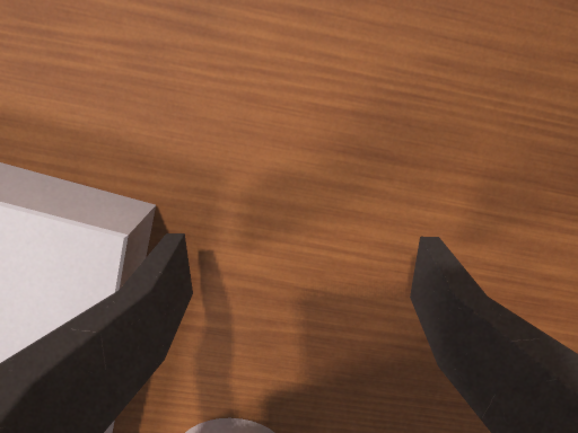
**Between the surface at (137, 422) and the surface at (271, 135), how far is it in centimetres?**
14 cm

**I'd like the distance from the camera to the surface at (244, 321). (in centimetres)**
14 cm

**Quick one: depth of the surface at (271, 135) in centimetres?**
12 cm

